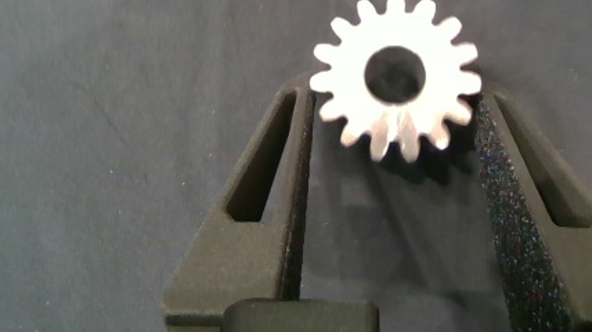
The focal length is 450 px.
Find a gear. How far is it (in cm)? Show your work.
Pixel: (396, 119)
Edge pixels: (317, 73), (480, 80)
Size in the image = √((480 − 317)² + (80 − 73)²) = 163 px
Physical size ≈ 4.2 cm
Distance = focal length × physical size / size in the image = 450 × 4.2 / 163 = 11.6 cm
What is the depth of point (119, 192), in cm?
14.2
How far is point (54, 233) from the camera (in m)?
0.143
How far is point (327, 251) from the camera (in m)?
0.139
